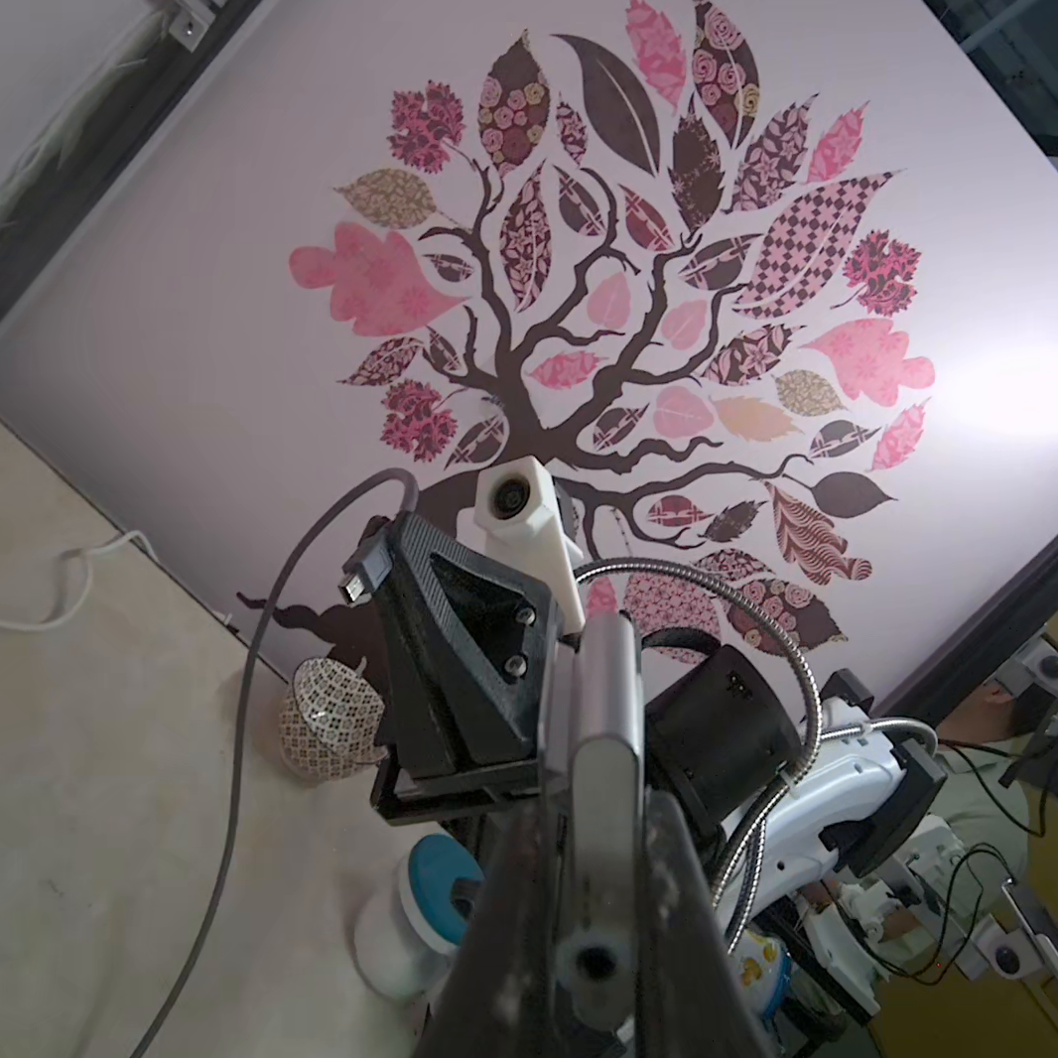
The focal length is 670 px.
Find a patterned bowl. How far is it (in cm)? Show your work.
Location: (334, 707)
Edges: (331, 660), (331, 779)
Apparent size = 779 − 660 = 119 px
Physical size ≈ 10.8 cm
Distance from the camera = focal length × physical size / apparent size = 670 × 10.8 / 119 = 60.8 cm
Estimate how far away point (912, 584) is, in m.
0.781
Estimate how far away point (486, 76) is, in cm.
68.9
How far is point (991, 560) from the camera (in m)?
0.779
